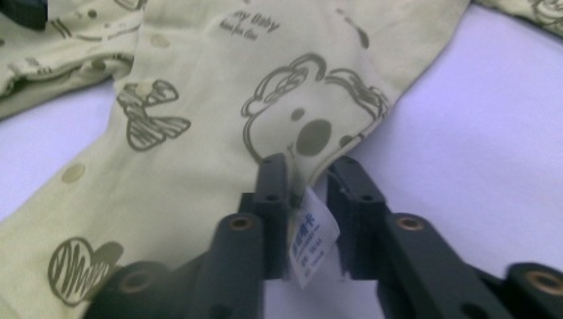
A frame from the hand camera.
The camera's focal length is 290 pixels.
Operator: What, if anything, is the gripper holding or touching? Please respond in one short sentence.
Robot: The gripper is holding the edge of a piece of printed fabric.
Operator: How much depth separates the tag seen at (310, 235) from the surface at (136, 88)? Measure in cm. Just the number.
Robot: 6.4
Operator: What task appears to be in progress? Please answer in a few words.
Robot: Handling or arranging a baby garment
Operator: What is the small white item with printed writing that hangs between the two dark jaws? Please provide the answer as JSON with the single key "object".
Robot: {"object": "fabric label"}
